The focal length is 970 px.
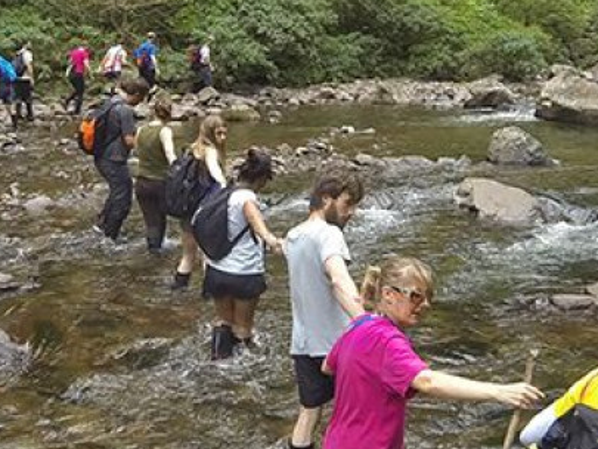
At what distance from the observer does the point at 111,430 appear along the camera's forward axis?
22.4 ft

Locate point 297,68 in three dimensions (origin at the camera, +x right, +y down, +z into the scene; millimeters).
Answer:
(7, -4301, 27442)

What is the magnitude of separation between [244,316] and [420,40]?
77.6 feet

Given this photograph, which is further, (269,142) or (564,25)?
(564,25)

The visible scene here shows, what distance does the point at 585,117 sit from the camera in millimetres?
22389

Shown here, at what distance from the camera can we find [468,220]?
43.9 feet

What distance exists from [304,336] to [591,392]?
2778 mm

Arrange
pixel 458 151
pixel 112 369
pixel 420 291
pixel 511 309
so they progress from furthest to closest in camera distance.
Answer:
pixel 458 151 → pixel 511 309 → pixel 112 369 → pixel 420 291

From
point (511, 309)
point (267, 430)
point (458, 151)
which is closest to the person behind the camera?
point (267, 430)

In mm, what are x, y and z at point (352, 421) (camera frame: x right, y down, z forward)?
(233, 863, 4174)

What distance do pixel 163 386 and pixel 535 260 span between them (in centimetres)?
564

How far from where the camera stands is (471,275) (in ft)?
35.7

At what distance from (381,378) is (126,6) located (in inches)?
946

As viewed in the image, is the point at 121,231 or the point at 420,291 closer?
the point at 420,291

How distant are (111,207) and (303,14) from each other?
673 inches

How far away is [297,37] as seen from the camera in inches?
1060

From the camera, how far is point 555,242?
12368 millimetres

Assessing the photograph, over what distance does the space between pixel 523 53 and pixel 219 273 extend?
80.7ft

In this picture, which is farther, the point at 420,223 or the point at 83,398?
the point at 420,223

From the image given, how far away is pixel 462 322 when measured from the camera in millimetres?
9251

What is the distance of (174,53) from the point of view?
1008 inches

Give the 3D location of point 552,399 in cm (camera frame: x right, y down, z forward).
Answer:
(201, 139, 743)

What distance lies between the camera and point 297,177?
16.0m
